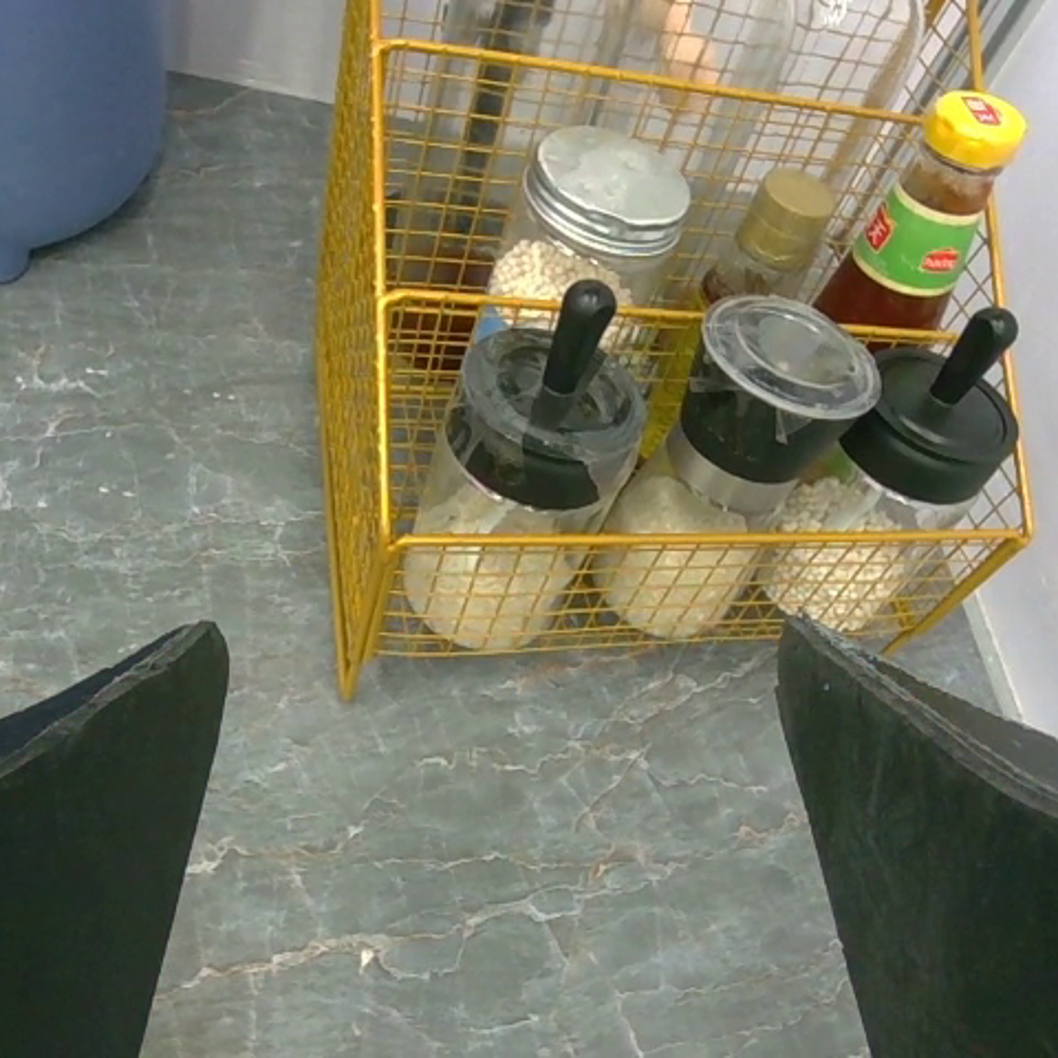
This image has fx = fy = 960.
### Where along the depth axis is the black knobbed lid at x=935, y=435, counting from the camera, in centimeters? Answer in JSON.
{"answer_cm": 34.4}

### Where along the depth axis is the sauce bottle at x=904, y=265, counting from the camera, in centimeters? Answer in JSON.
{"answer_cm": 36.4}

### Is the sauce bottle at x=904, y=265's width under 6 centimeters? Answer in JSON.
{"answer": true}

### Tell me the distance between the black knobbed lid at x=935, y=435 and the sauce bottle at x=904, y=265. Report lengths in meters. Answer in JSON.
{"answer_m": 0.070}

